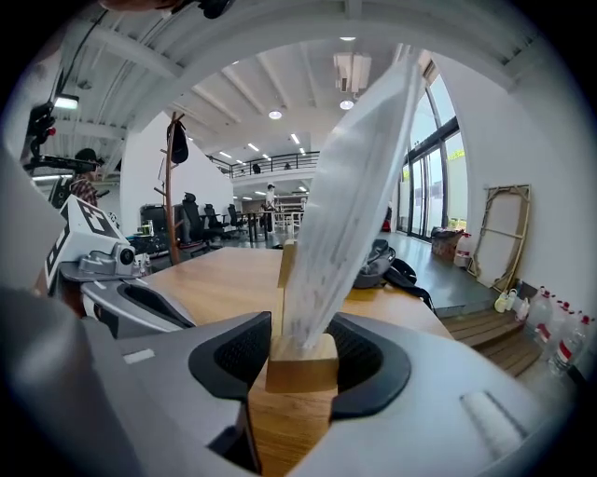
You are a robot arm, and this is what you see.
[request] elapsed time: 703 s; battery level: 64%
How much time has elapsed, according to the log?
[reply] The elapsed time is 703 s.
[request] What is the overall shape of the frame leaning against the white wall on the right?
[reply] The frame is roughly rectangular.
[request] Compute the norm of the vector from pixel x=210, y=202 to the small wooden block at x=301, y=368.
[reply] 4.70 m
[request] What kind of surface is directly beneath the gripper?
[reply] A wooden tabletop.
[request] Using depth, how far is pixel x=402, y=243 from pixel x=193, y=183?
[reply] 5.52 m
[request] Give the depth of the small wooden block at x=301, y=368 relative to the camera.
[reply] 0.07 m
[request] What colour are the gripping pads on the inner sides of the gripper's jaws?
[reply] The gripping pads are black.
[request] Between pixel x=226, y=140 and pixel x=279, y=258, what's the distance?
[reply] 6.48 m
